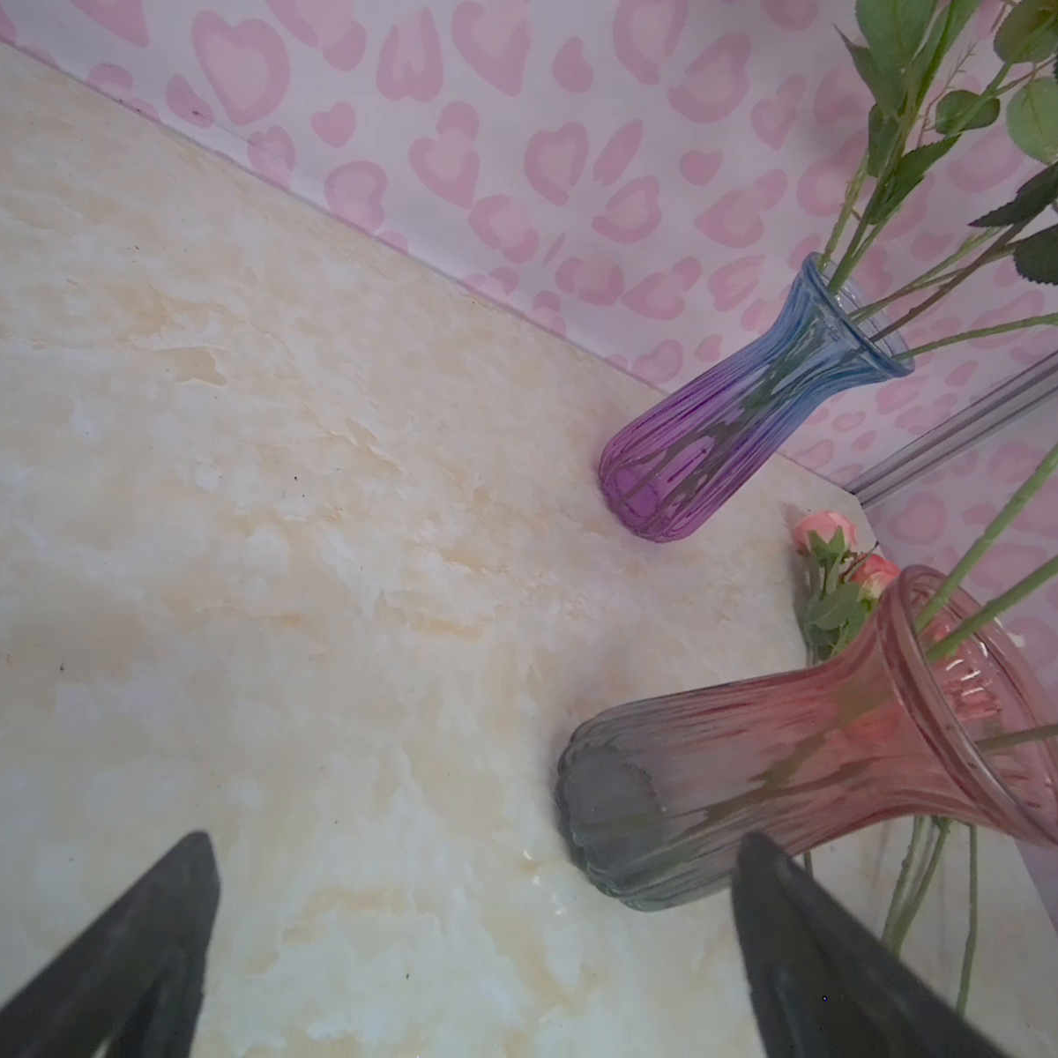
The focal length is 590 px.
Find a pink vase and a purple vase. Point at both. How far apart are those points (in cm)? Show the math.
Pink vase: pixel (806, 755), depth ≈ 25.0 cm
Purple vase: pixel (682, 457), depth ≈ 47.5 cm
Difference across the image ≈ 14.6 cm
Depth difference = 47.5 - 25.0 = 22.5 cm
Total distance = √(difference across the image² + depth difference²) = √(14.6² + 22.5²) = 26.8 cm
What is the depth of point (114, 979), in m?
0.069
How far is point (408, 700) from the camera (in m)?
0.336
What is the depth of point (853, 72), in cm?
48.7
